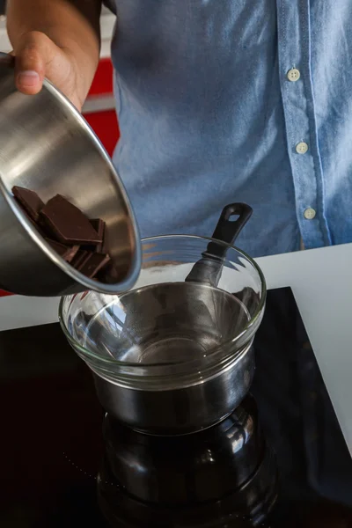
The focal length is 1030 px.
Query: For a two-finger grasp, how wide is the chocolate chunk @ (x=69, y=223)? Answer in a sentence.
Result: The physical width of the chocolate chunk @ (x=69, y=223) comes out to 3.4 cm.
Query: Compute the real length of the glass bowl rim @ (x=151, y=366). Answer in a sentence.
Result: The maximum extent of the glass bowl rim @ (x=151, y=366) is roughly 18.5 cm.
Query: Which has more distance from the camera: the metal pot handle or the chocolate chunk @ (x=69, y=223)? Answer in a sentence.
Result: Depth comparison of the chocolate chunk @ (x=69, y=223) and the metal pot handle: the farther is the metal pot handle.
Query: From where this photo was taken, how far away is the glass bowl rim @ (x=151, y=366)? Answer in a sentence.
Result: In this image, the depth of the glass bowl rim @ (x=151, y=366) is roughly 91.3 cm.
